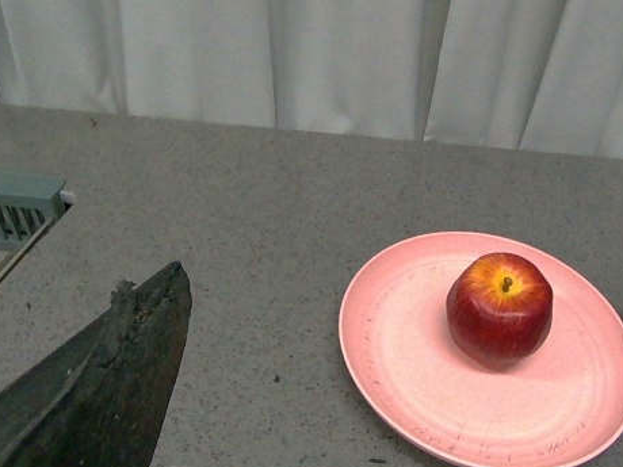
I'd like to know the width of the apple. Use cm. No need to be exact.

around 8 cm

